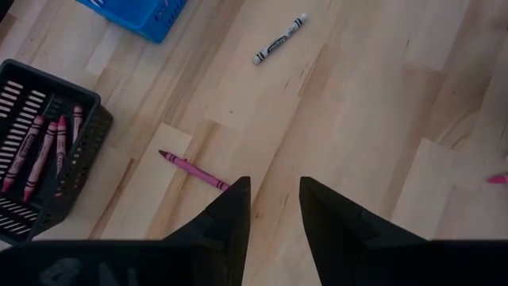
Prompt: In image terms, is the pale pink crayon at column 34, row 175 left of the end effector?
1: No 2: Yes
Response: 2

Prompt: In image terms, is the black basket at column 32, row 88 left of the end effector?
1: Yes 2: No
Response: 1

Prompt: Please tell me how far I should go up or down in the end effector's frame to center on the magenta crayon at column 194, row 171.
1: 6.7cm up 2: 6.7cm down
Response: 2

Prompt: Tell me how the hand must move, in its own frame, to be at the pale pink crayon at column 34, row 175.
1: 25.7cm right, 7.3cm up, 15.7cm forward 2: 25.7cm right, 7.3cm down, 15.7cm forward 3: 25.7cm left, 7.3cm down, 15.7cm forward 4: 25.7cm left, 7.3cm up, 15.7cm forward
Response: 3

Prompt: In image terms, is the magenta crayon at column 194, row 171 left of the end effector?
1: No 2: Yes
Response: 2

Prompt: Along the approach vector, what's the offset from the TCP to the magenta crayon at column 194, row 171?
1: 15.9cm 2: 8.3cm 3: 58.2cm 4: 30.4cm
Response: 1

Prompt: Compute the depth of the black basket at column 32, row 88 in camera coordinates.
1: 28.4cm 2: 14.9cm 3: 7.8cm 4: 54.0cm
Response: 1

